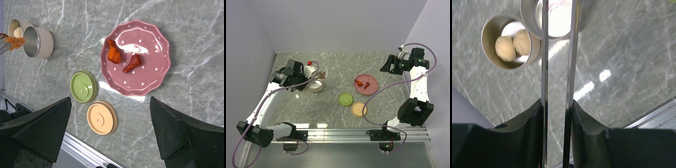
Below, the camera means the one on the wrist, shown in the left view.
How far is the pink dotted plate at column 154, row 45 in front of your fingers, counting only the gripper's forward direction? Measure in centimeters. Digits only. 20.7
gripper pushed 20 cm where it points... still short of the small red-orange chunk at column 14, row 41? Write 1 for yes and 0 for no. 1
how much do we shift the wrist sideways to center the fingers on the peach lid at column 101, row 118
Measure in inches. left by 1.5
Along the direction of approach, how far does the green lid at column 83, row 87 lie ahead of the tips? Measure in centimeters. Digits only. 20.8
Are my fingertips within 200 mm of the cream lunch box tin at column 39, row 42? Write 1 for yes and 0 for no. 0
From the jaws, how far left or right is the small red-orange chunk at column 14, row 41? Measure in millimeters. left by 302
